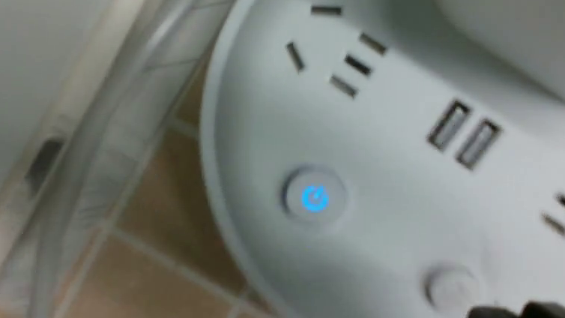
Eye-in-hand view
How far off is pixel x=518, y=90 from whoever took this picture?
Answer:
16.7 cm
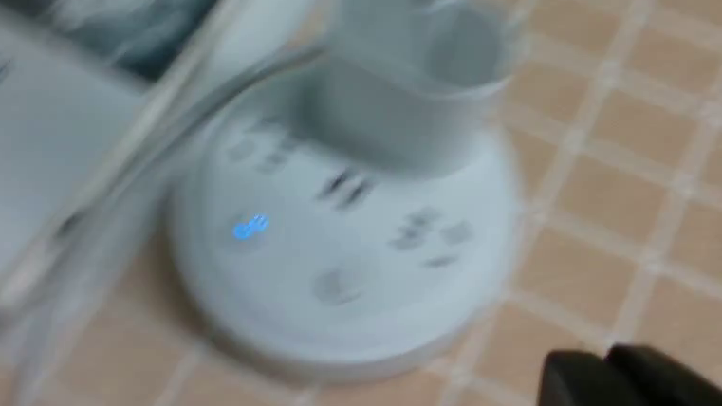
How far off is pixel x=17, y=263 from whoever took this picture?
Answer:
31.9 cm
